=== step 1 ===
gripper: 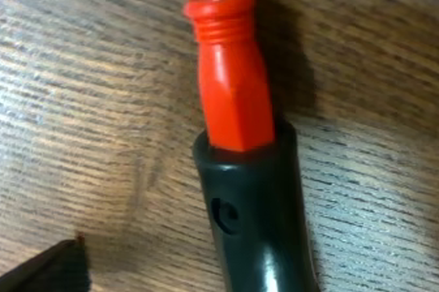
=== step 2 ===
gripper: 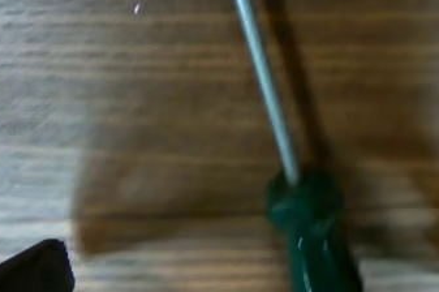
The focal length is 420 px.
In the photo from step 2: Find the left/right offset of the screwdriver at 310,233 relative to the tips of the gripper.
0.9 cm right

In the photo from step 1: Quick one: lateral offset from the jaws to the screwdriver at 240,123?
0.4 cm left

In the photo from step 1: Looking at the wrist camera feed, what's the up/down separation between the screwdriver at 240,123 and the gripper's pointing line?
4.2 cm up

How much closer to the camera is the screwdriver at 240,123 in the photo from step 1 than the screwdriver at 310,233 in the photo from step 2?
2.0 cm

